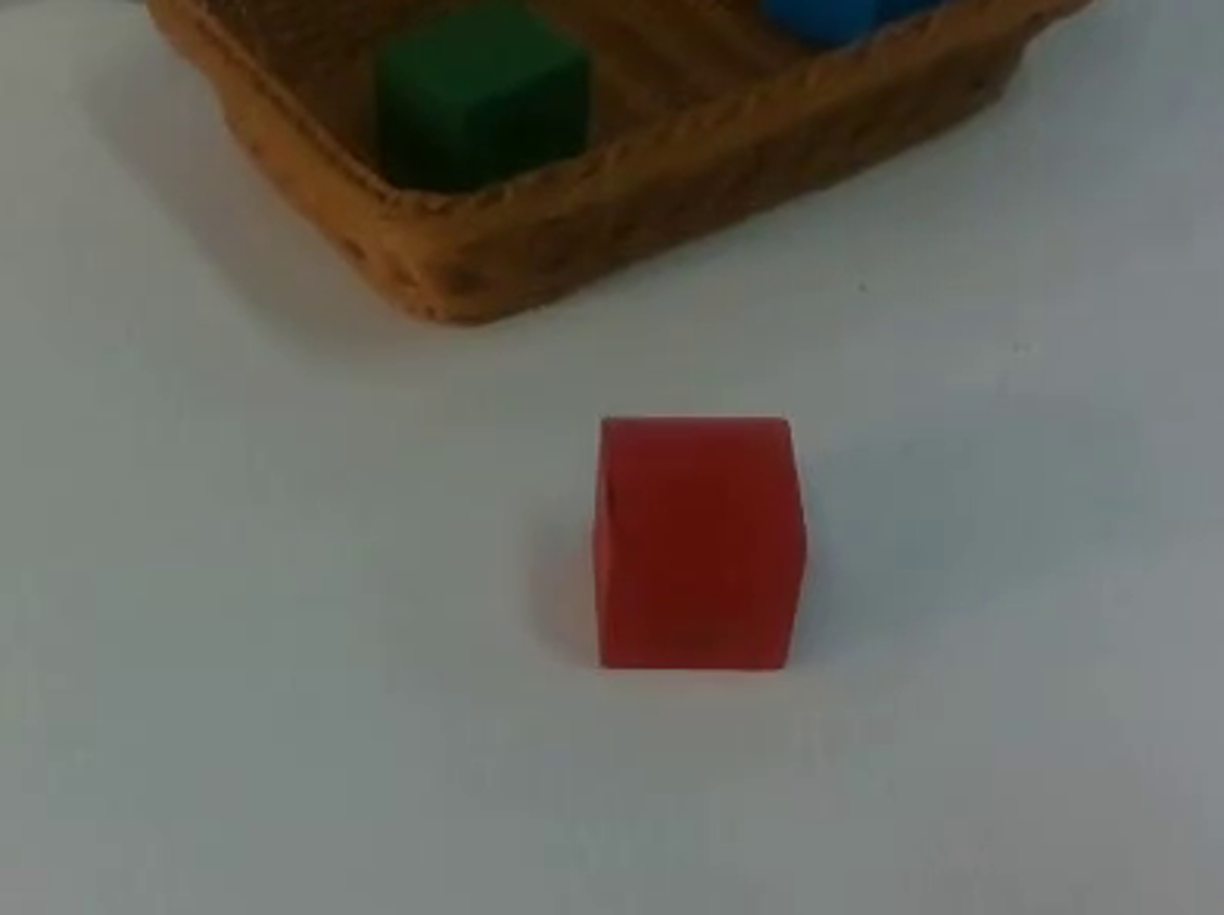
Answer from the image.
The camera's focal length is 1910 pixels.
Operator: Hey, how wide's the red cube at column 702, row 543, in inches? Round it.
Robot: 2 inches
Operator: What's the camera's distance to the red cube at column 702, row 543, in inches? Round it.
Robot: 19 inches
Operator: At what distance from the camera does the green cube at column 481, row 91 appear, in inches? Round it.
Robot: 23 inches
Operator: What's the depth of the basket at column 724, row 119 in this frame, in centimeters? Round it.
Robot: 57 centimeters
